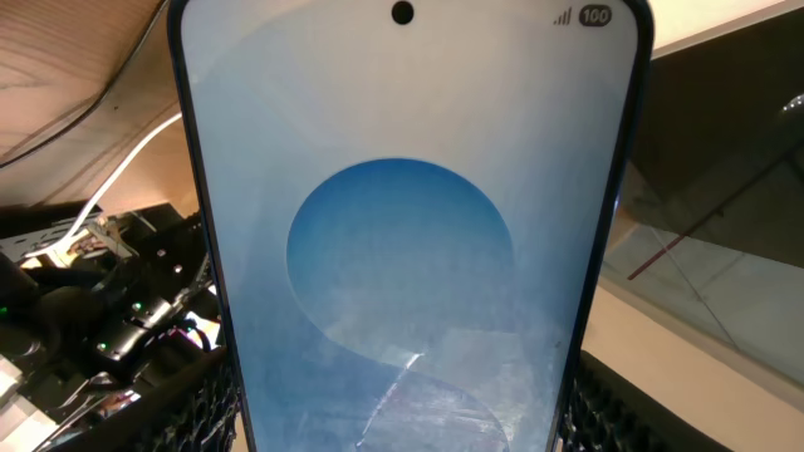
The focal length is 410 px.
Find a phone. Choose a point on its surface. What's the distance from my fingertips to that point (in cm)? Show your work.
Where the fingertips would meet: at (401, 370), depth: about 9.5 cm
Phone: at (411, 126), depth: about 7.4 cm
Forward = object depth - fingertip depth = 7.4 - 9.5 = -2.1 cm
Right of the fingertips: about 0.2 cm
Down from the fingertips: about -5.2 cm
Straight-line distance = sqrt(forward^2 + right^2 + down^2) = sqrt((-2.1)^2 + 0.2^2 + (-5.2)^2) = 5.6 cm
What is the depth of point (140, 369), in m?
0.411
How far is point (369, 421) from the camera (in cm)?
9.8
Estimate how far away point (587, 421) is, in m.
0.081
